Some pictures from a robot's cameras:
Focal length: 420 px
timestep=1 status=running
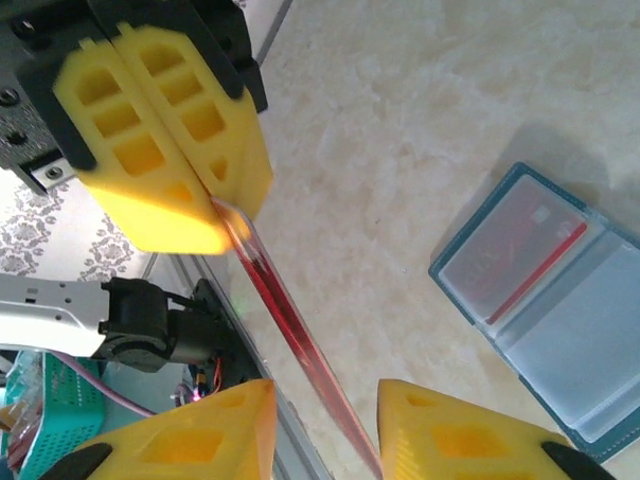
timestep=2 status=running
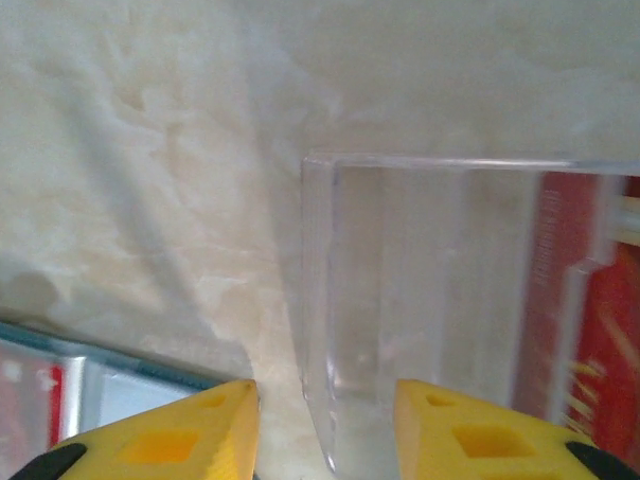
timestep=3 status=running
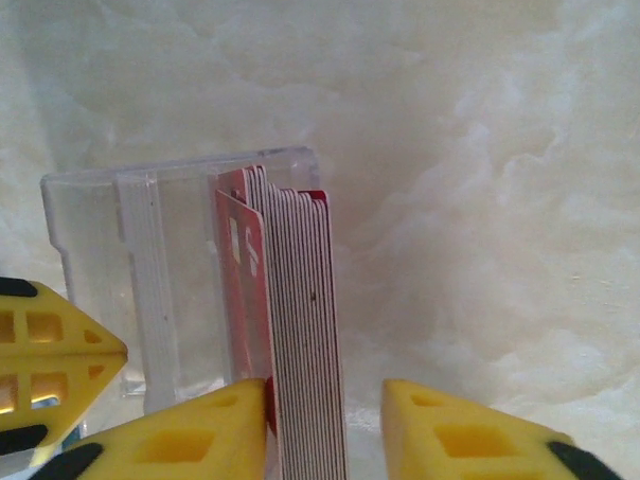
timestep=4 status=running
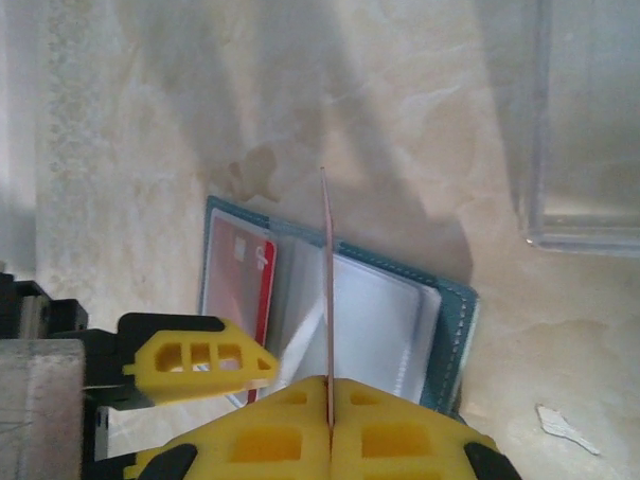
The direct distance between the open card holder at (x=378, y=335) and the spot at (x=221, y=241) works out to 0.104 metres.
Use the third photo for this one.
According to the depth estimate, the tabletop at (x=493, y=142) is 0.153 metres from the camera.
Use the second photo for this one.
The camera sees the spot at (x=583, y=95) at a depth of 0.142 metres.
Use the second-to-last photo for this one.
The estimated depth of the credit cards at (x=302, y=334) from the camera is 0.095 metres.
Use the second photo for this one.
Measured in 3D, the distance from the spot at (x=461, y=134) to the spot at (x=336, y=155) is 0.046 metres.
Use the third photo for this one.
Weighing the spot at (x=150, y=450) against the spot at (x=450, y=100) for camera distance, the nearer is the spot at (x=150, y=450).
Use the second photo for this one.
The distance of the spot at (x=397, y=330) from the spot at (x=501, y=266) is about 0.048 metres.
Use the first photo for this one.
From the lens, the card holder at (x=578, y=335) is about 0.233 metres away.
